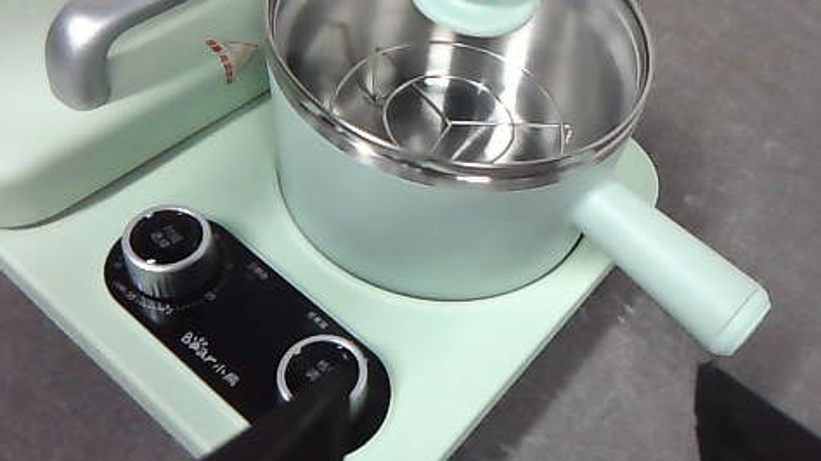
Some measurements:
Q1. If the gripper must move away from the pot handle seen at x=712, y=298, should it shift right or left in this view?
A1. left

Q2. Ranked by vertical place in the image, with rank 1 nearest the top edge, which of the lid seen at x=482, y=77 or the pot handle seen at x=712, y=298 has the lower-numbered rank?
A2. the lid

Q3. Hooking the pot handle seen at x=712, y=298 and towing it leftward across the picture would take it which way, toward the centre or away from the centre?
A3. toward the centre

